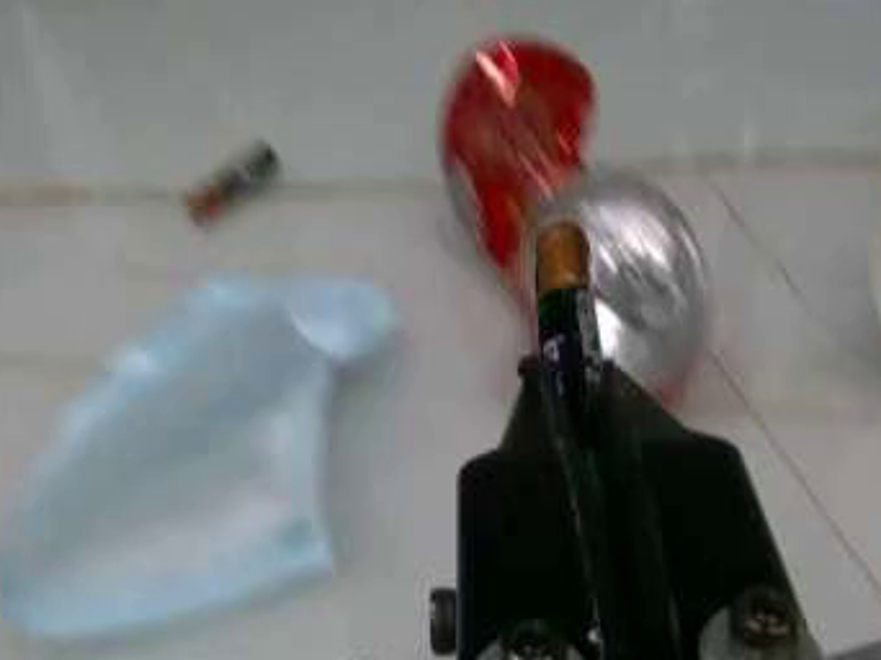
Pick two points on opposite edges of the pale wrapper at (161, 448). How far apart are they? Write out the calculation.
True size ≈ 8.3 cm
Opposite edges: (63, 419), (325, 497)
Size in pixels = √((325 − 63)² + (497 − 419)²) = 273 px
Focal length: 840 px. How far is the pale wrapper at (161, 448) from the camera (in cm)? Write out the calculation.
Distance = focal length × true size ÷ size in pixels = 840 × 8.3 ÷ 273 = 25.5 cm
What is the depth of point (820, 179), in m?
0.318
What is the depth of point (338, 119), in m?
0.408
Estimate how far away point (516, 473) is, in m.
0.112
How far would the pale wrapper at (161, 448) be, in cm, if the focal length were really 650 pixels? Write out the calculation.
Distance = focal length × true size ÷ size in pixels = 650 × 8.3 ÷ 273 = 19.8 cm
